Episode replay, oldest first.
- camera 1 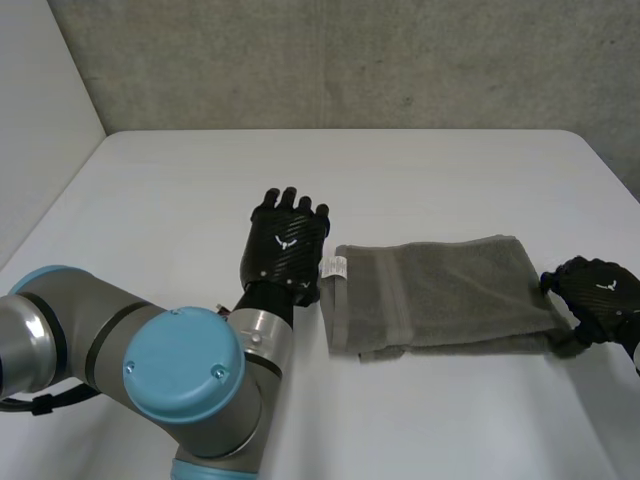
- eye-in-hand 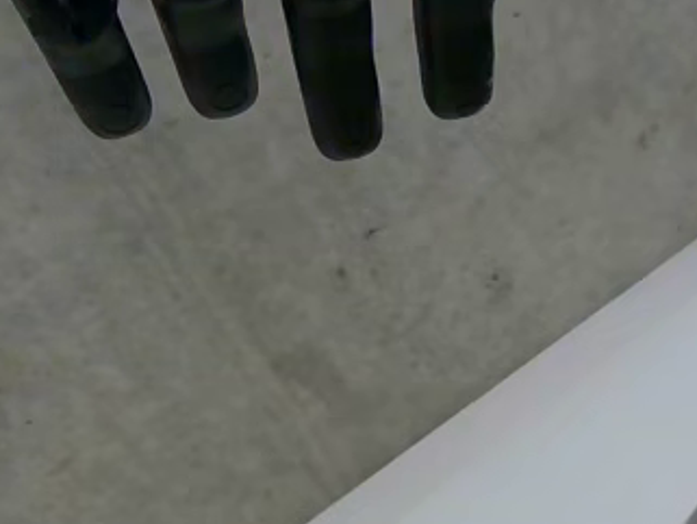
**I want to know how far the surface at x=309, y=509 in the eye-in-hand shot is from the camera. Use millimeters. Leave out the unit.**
677

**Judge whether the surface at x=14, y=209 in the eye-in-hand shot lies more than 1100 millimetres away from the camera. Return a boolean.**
False

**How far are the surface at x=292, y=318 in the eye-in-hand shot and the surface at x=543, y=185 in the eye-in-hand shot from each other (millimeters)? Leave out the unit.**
255

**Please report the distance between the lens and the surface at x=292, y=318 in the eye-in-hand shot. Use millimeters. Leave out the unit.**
697

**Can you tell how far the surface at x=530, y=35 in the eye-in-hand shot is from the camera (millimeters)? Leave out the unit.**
776

